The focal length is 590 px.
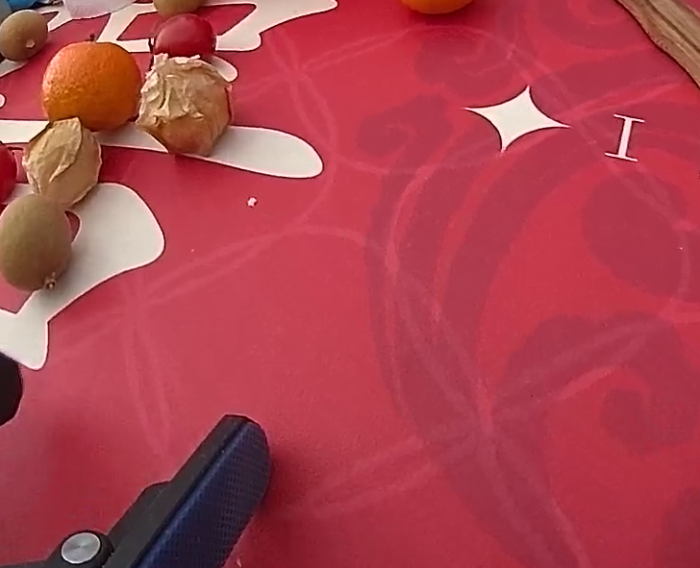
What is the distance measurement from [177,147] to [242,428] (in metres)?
0.098

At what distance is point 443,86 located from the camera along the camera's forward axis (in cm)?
17.5

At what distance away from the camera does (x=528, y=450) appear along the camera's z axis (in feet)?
0.362

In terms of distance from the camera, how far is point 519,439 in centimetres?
11.2

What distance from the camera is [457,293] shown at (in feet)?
0.438

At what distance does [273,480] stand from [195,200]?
0.086m

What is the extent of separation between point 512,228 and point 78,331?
0.395 ft

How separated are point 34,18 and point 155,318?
20.2 centimetres

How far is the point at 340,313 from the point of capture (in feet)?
0.453

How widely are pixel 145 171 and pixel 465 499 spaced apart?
0.455 ft

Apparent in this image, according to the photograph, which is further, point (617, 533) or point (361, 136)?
point (361, 136)

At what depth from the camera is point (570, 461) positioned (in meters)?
0.107

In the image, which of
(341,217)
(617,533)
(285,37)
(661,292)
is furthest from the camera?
(285,37)

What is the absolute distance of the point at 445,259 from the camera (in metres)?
0.139

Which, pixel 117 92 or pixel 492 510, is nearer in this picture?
pixel 492 510

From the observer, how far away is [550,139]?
15.3 cm

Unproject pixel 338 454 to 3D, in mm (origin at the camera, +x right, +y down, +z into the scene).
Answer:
(-3, 35, 120)

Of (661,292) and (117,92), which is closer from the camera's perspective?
(661,292)

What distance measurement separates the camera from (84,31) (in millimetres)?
261

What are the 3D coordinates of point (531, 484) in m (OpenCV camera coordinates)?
(0.033, 0.039, 0.107)

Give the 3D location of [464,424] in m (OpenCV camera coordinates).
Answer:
(0.022, 0.029, 0.117)

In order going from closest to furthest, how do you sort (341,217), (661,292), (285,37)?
(661,292) < (341,217) < (285,37)

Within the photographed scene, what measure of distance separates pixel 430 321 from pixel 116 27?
0.221 meters
